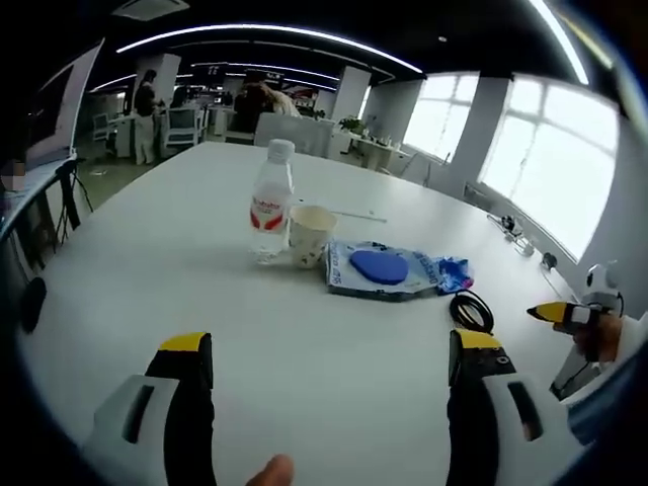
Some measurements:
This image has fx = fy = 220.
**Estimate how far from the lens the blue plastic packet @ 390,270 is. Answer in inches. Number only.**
13.8

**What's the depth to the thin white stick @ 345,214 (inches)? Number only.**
21.0

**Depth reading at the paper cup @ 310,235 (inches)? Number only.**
11.2

